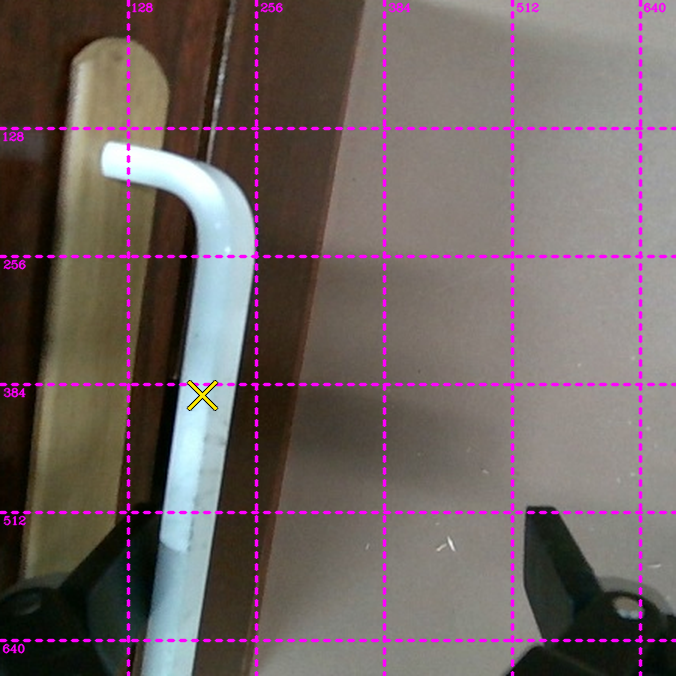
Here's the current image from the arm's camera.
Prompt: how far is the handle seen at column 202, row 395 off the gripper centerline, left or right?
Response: Left 27 millimeters.

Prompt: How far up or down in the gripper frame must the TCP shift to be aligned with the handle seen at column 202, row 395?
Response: Up 47 millimeters.

